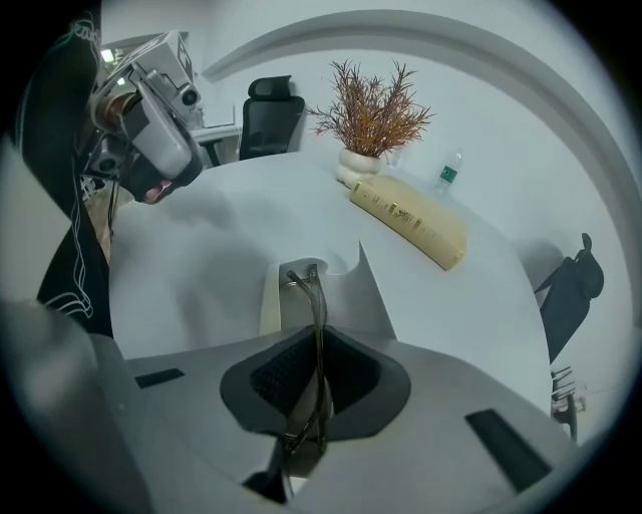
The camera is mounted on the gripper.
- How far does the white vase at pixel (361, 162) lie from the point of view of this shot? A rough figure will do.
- Depth: 0.29 m.
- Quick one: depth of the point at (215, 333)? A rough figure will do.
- I'd estimate 0.11 m.
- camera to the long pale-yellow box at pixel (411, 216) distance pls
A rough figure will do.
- Looks like 0.22 m.
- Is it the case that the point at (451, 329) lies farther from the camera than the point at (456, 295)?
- No.
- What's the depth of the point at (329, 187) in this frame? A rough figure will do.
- It's about 0.33 m away.
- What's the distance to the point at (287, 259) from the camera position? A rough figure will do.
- About 0.18 m.
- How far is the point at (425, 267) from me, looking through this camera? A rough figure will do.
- Roughly 0.21 m from the viewpoint.
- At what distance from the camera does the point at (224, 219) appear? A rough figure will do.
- The camera is 0.20 m from the point at (224, 219).
